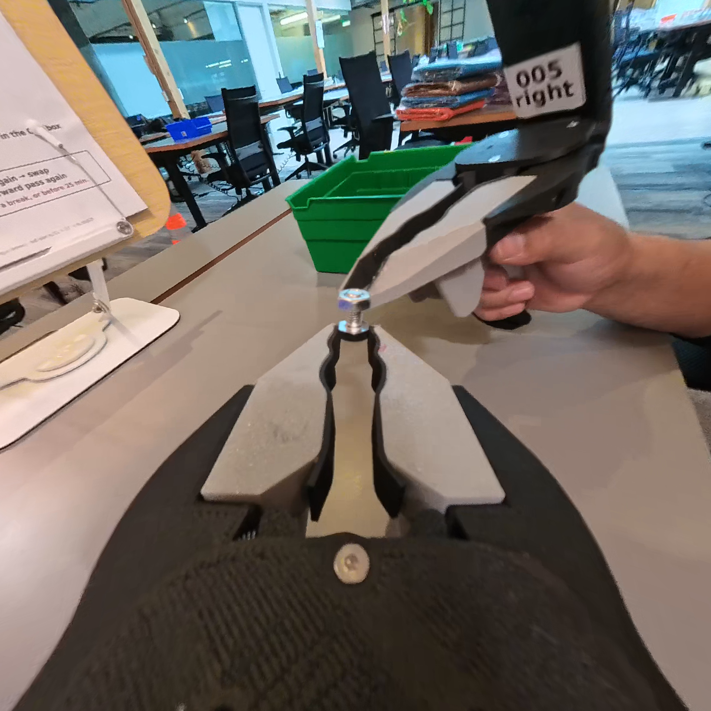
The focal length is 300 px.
shallower of the spot at x=620, y=153 and the spot at x=476, y=67: spot at x=476, y=67
depth to the spot at x=676, y=134 (m): 3.01
the spot at x=460, y=100 camera distance (m): 1.32
